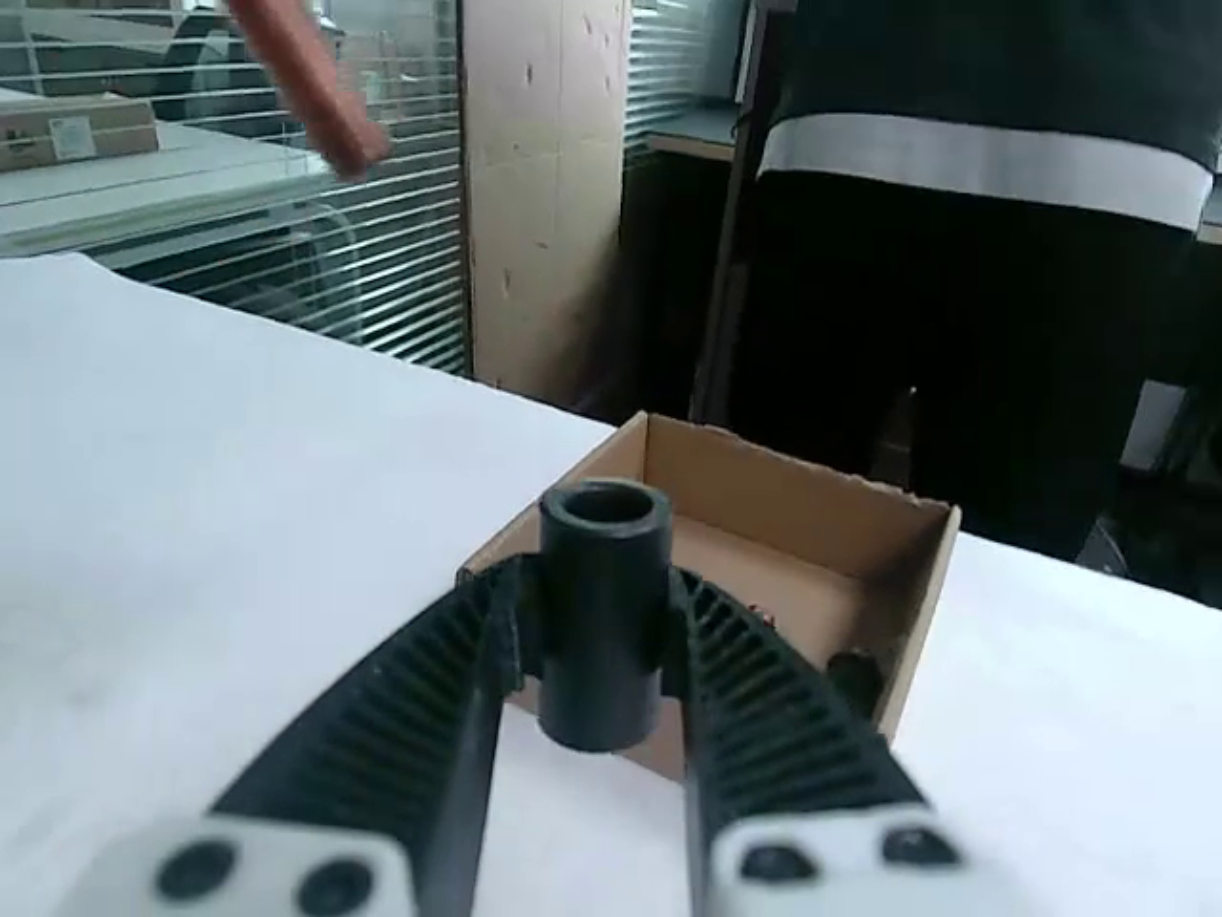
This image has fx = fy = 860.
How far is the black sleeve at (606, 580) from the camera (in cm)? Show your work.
Physical span ≈ 4.2 cm
Edges: (606, 480), (606, 751)
Span in the image = 751 - 480 = 271 px
Distance = focal length * physical span / span in the image = 860 * 4.2 / 271 = 13.3 cm
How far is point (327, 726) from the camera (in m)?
0.095
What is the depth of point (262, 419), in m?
0.491
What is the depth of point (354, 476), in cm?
44.8
